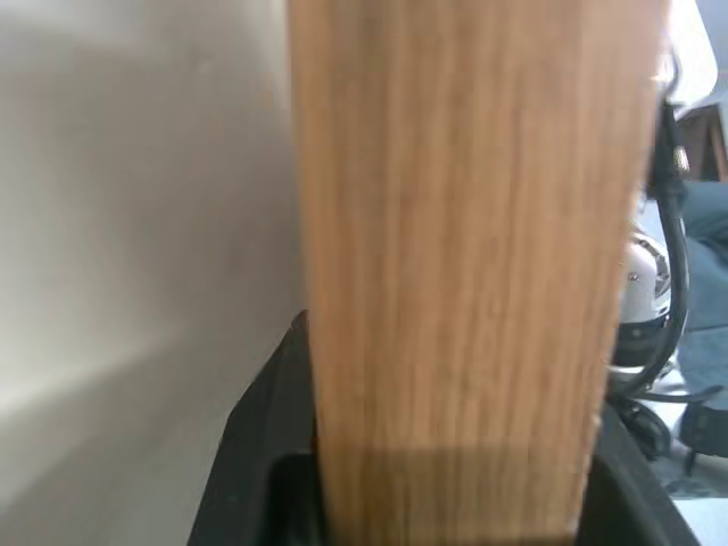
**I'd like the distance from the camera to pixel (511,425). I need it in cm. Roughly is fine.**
~5 cm

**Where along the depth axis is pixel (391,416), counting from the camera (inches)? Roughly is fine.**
~2 in

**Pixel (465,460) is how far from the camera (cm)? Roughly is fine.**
~5 cm

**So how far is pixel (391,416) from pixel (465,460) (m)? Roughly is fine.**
~0.01 m

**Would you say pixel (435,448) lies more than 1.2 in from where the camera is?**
yes

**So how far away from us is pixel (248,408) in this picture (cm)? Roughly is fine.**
~7 cm

